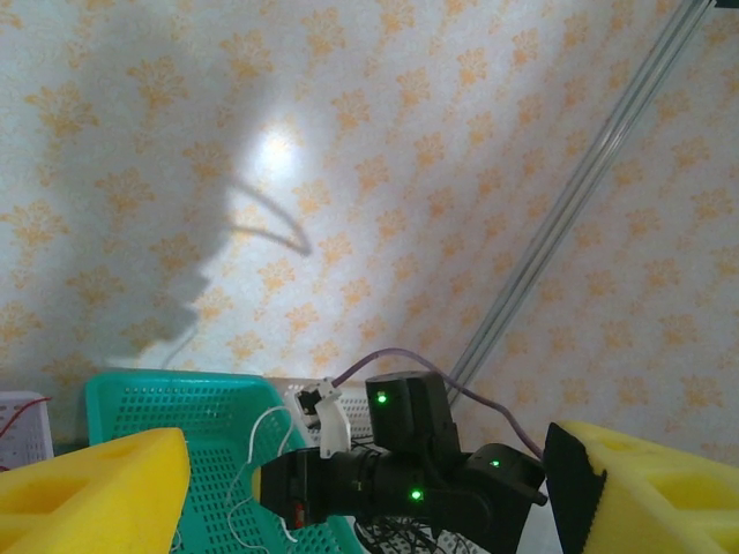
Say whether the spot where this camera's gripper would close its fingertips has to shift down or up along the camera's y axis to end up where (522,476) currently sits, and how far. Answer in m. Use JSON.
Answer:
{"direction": "down", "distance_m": 0.119}

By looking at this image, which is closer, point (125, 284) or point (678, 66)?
point (125, 284)

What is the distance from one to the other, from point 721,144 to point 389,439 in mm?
693

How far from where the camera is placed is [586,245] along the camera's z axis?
32.36 inches

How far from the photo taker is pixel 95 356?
0.575 meters

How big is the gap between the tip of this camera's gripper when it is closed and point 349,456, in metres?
0.361

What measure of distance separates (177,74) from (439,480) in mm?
459

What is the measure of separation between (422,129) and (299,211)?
207 millimetres

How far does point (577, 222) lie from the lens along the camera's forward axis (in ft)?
2.757

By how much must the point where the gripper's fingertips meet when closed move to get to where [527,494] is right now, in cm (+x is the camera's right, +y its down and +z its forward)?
(11.5, 12.0, 22.8)

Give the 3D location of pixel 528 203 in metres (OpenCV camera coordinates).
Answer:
(0.295, -0.134, 0.814)

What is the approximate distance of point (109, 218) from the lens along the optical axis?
1.642 ft

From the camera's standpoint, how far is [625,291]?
2.491 ft

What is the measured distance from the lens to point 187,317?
0.611 metres

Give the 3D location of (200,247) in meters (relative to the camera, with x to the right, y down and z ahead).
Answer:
(-0.205, -0.038, 0.568)

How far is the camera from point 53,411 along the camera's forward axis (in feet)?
1.909

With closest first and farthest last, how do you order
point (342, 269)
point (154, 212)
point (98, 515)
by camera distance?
1. point (98, 515)
2. point (154, 212)
3. point (342, 269)

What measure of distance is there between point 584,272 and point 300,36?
62.2cm

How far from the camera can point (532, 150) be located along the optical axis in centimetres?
75.4

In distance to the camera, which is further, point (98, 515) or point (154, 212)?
point (154, 212)

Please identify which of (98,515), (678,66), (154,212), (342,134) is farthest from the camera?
(678,66)

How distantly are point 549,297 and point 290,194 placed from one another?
1.779 feet

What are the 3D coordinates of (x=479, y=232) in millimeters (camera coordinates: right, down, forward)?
(203, -80, 795)

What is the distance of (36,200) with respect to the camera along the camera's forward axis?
459mm

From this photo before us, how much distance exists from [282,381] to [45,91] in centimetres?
50.5

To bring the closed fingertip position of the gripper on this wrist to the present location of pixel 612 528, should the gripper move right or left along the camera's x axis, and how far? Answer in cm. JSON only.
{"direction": "right", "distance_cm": 3.6}

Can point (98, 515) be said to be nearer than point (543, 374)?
Yes
